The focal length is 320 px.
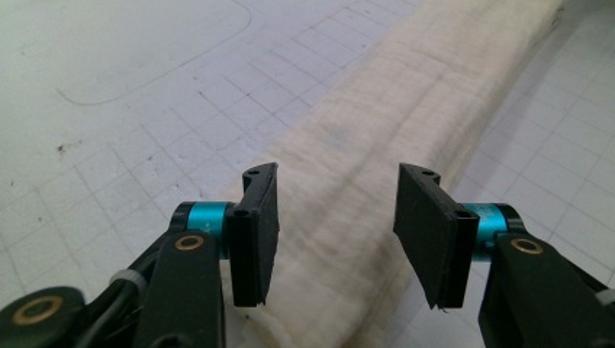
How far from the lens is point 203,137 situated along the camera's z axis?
0.571 feet

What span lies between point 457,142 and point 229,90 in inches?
5.28

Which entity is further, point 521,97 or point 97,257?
point 521,97

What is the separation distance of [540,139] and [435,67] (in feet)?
0.233

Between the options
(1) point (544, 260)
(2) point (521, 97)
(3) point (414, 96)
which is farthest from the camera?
(2) point (521, 97)

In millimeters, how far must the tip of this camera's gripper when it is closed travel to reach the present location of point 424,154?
55

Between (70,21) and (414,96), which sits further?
(70,21)

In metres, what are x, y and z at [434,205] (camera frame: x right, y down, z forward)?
(0.031, 0.007, 0.076)

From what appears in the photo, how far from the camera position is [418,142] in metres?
0.150

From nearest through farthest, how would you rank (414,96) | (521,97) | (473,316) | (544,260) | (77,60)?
1. (544,260)
2. (473,316)
3. (414,96)
4. (521,97)
5. (77,60)

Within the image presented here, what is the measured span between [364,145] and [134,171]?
11.8 centimetres

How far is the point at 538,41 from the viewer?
0.212 metres

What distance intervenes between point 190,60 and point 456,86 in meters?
0.167

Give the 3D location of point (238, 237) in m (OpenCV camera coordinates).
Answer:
(-0.016, 0.014, 0.071)

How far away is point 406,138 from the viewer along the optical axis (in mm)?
153

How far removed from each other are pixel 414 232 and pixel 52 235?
15.6cm

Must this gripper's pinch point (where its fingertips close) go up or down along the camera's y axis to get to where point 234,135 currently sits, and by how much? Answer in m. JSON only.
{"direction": "up", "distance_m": 0.029}

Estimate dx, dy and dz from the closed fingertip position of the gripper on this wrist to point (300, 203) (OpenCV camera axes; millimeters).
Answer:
(-12, 4, 8)

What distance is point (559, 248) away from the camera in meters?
0.135

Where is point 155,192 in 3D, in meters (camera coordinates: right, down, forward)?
(-0.075, 0.009, 0.154)

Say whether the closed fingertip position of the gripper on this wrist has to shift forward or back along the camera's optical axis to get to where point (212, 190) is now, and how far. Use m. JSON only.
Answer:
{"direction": "forward", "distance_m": 0.041}

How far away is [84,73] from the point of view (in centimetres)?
20.8

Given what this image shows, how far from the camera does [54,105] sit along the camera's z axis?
191mm

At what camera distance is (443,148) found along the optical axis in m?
0.153

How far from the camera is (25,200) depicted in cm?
15.3

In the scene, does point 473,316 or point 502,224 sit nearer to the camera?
point 502,224
